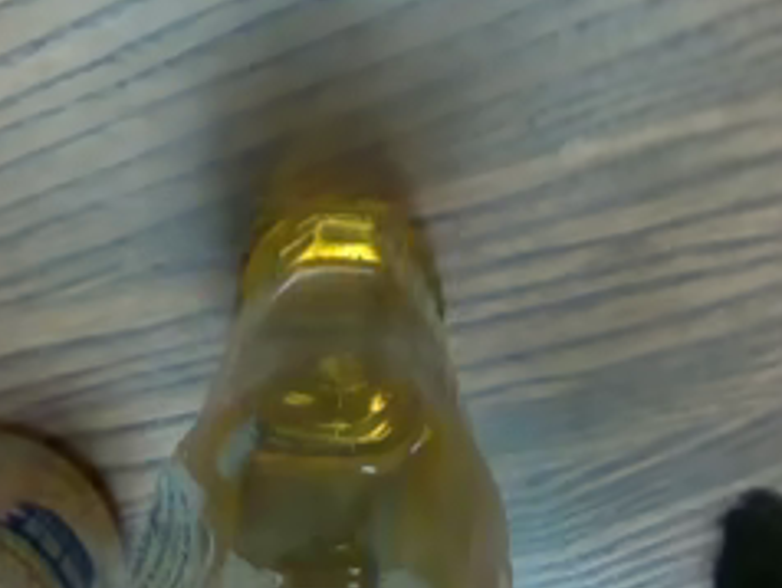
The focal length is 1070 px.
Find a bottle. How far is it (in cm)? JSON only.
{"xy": [323, 550], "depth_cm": 10.4}
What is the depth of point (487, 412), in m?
0.246
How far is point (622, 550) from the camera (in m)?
0.250
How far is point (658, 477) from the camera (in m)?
0.248
